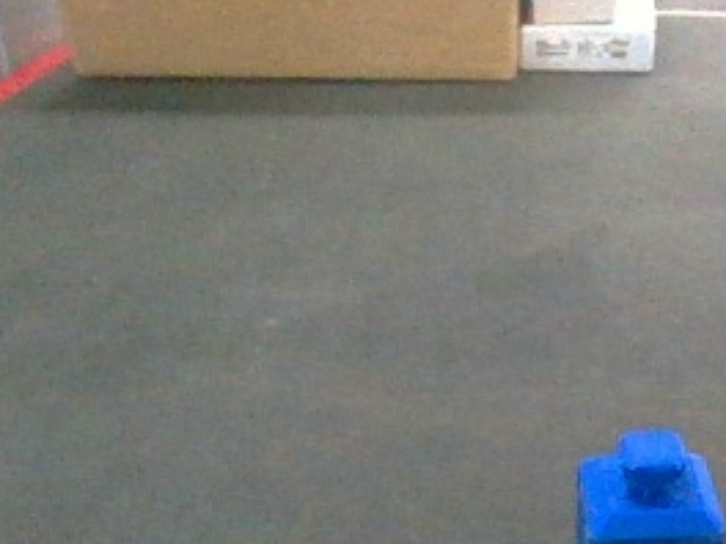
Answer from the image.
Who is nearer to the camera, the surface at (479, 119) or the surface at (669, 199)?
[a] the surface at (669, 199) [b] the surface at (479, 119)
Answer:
[a] the surface at (669, 199)
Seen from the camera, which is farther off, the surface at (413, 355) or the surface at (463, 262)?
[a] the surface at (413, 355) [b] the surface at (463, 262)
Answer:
[b] the surface at (463, 262)
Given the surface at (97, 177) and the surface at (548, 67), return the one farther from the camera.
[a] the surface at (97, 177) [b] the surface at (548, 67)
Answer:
[b] the surface at (548, 67)
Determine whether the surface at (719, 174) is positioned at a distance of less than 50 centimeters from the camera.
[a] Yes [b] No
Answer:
[b] No
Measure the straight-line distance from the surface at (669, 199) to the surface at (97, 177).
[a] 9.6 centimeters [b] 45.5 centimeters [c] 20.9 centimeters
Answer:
[b] 45.5 centimeters
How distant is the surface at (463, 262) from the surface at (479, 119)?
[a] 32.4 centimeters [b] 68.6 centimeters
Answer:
[a] 32.4 centimeters
